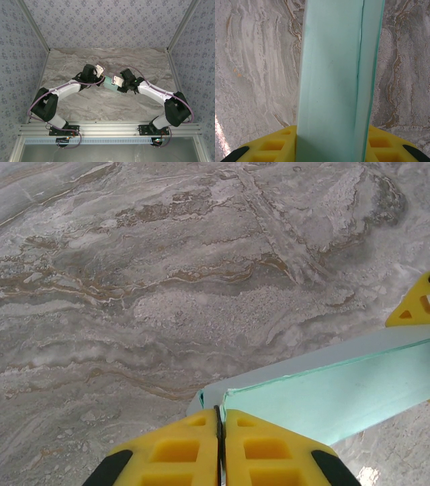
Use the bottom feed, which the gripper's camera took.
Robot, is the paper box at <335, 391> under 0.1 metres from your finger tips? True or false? True
